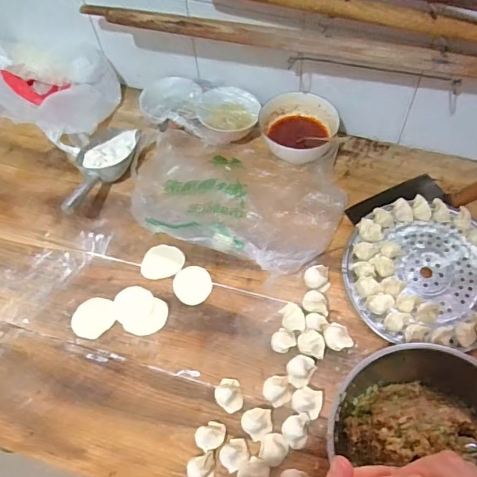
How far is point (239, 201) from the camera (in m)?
0.721
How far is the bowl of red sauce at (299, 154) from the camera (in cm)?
79.6
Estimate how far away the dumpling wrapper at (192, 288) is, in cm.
68.1
